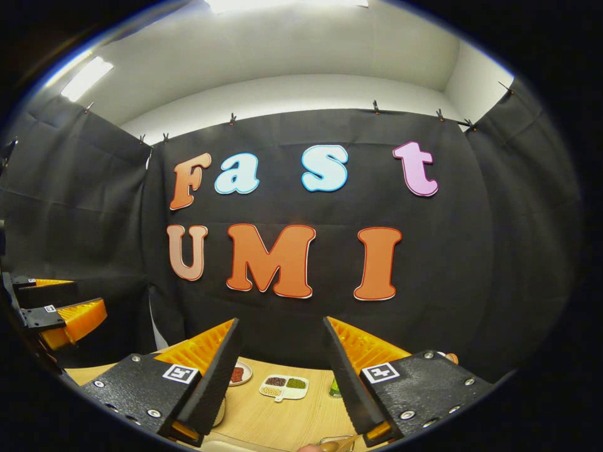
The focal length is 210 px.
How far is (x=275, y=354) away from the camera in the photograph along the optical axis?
680 millimetres

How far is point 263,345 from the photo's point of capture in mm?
697

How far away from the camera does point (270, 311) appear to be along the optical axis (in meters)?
0.718

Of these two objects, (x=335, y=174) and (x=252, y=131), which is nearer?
(x=335, y=174)

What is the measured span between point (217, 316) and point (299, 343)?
0.392 m

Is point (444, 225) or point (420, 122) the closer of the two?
point (444, 225)

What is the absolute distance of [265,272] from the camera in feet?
2.435

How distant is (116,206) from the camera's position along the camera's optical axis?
63.4 cm

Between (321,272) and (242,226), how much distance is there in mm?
373

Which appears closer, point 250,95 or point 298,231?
point 298,231

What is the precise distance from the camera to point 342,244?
2.343 feet

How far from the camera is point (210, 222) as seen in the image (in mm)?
827

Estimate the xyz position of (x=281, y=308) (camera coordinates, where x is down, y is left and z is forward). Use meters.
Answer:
(0.362, 0.073, 0.713)

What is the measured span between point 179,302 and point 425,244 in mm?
1151

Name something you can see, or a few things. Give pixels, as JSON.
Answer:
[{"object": "white compartment dish", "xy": [284, 387]}]

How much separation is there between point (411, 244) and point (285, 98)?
1.088 m

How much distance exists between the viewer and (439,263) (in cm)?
62.7

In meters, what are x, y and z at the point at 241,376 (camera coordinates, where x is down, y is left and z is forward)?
(0.629, 0.200, 0.511)
